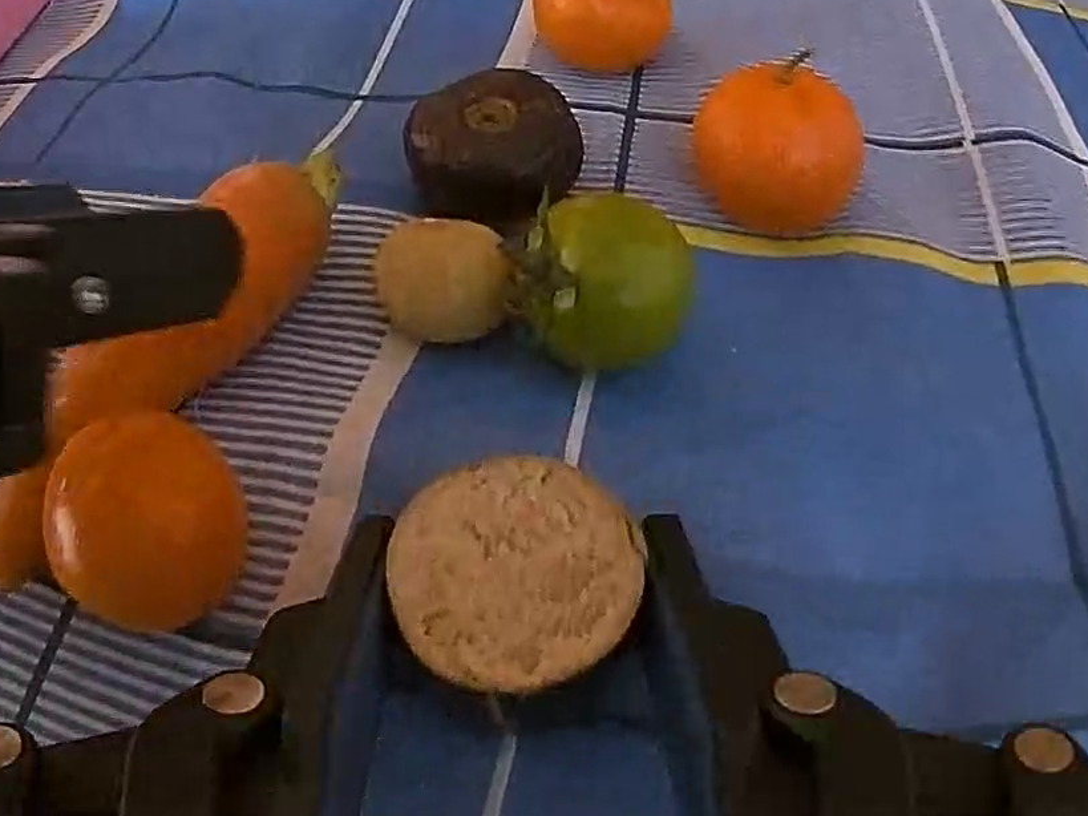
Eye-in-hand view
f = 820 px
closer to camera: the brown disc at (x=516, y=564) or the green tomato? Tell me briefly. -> The brown disc is the nearer one.
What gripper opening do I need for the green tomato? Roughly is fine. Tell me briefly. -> Roughly 29 mm.
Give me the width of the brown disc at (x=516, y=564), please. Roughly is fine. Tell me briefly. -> I'd say 32 mm.
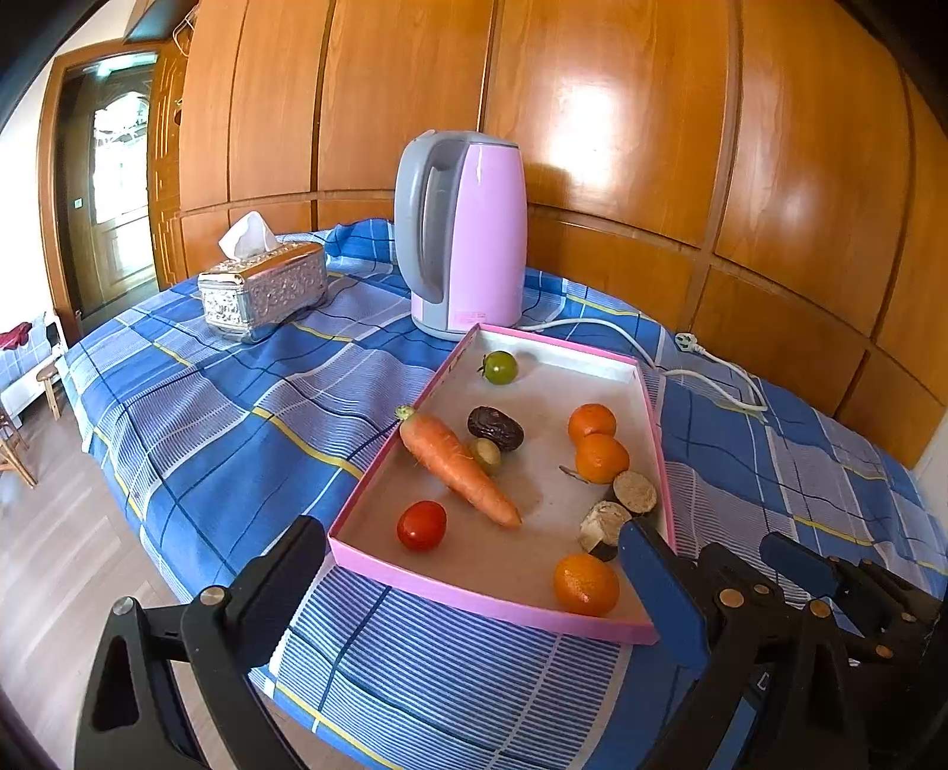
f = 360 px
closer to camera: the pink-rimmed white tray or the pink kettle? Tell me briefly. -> The pink-rimmed white tray is the nearer one.
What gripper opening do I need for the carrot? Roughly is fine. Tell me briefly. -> Roughly 24 mm.
